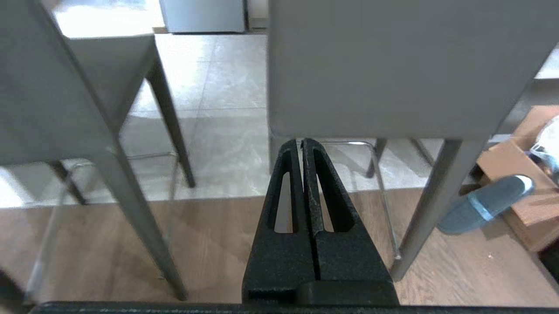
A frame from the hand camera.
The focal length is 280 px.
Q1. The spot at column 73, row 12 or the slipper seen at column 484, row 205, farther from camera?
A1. The spot at column 73, row 12, by depth.

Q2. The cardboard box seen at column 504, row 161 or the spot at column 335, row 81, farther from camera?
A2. The cardboard box seen at column 504, row 161, by depth.

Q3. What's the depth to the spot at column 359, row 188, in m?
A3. I'd estimate 1.043 metres.

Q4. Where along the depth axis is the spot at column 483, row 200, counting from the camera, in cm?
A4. 85.6 centimetres, roughly.

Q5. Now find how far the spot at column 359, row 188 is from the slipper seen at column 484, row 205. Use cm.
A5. Roughly 38.4 centimetres in a straight line.

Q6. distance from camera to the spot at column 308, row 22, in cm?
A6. The depth is 32.1 centimetres.

